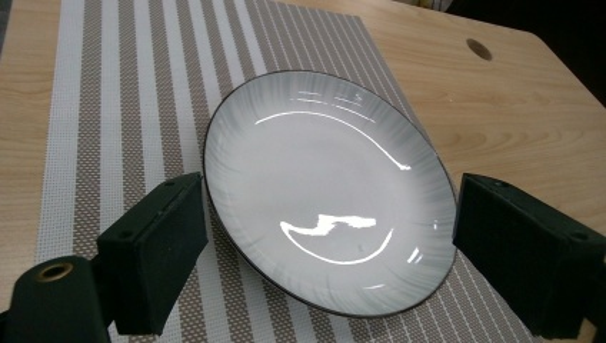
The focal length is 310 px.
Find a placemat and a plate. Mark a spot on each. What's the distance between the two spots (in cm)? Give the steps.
Placemat: pixel (156, 56), depth: about 23.3 cm
Plate: pixel (330, 192), depth: about 22.4 cm
Gap in the image plane: about 16.6 cm
Depth gap = 23.3 - 22.4 = 0.9 cm
Distance = sqrt(gap in the image plane^2 + depth gap^2) = sqrt(16.6^2 + 0.9^2) = 16.6 cm
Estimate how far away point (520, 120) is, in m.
0.401
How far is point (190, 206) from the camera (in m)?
0.082
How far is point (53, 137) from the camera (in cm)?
17.5
